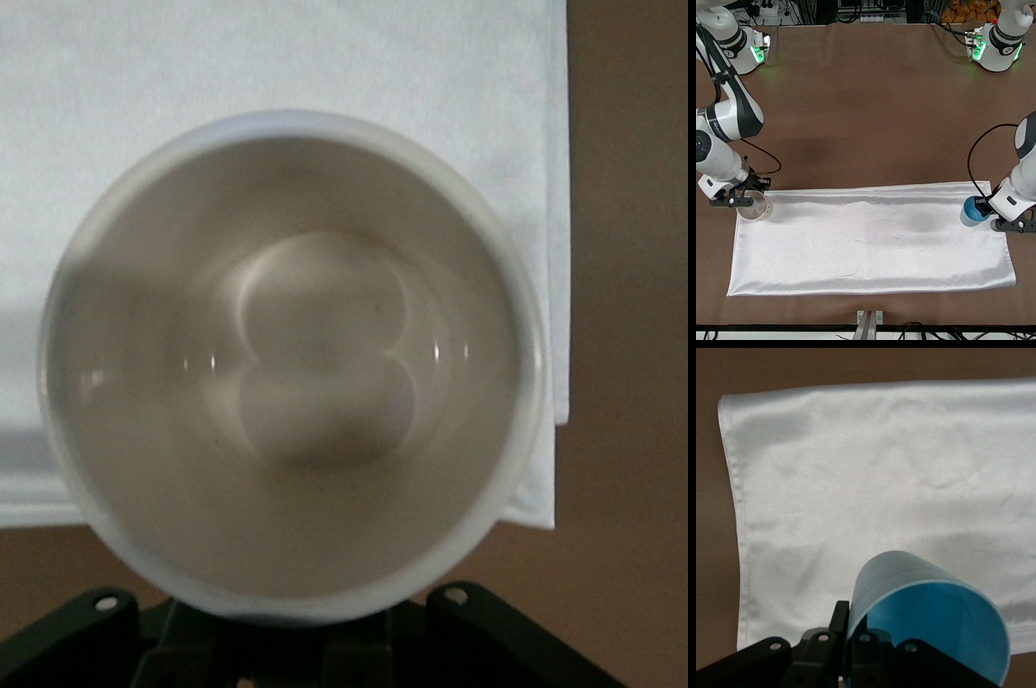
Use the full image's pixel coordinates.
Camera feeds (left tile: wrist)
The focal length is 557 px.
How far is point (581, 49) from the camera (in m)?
0.22
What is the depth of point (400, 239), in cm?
16.6
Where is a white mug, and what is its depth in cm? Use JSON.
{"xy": [291, 373], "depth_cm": 18.9}
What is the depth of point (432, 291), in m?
0.17
